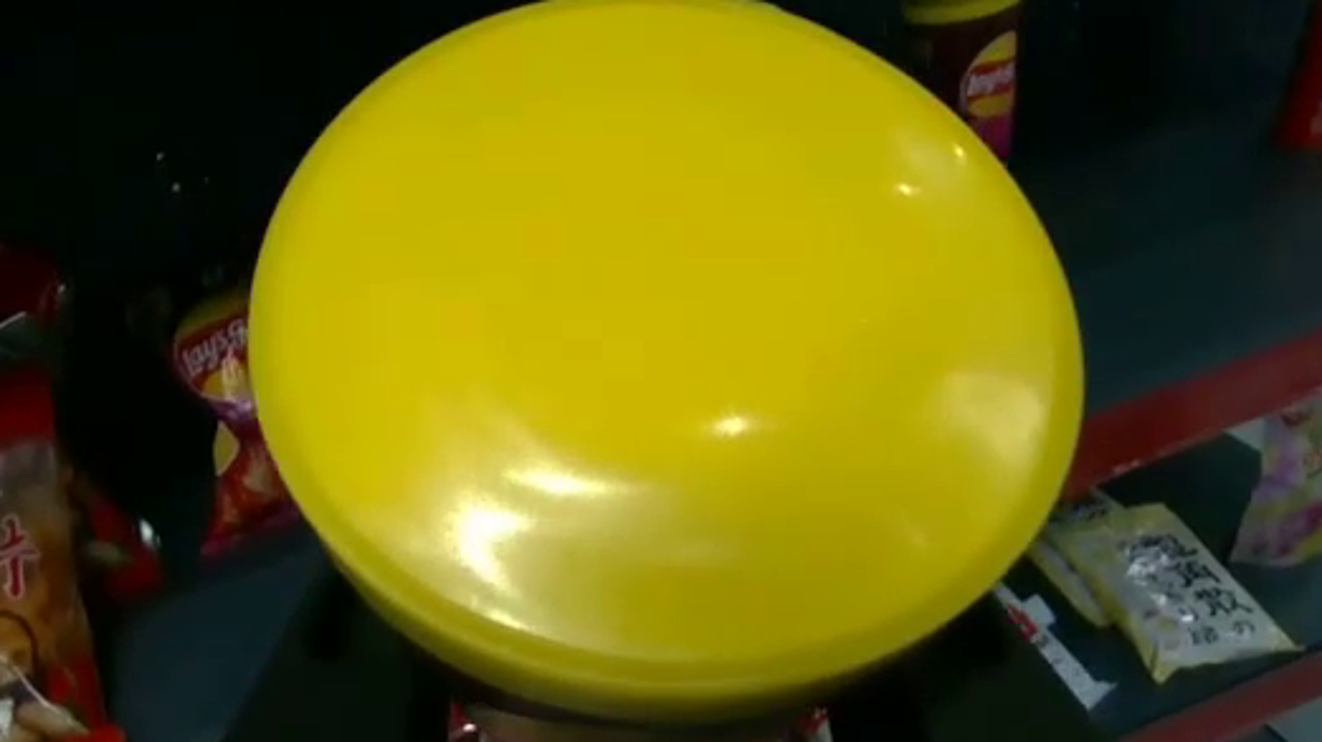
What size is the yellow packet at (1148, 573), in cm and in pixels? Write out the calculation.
True size ≈ 17.9 cm
Endpoints: (1100, 519), (1225, 662)
Size in the image = sqrt((1225 - 1100)^2 + (662 - 519)^2) = 190 px
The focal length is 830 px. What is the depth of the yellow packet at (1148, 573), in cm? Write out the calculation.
Distance from the camera = focal length * true size / size in the image = 830 * 17.9 / 190 = 78.2 cm
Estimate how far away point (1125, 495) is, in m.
0.915
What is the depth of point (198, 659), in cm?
49.9
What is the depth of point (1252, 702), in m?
0.759
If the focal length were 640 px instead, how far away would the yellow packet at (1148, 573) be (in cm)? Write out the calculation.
Distance from the camera = focal length * true size / size in the image = 640 * 17.9 / 190 = 60.3 cm
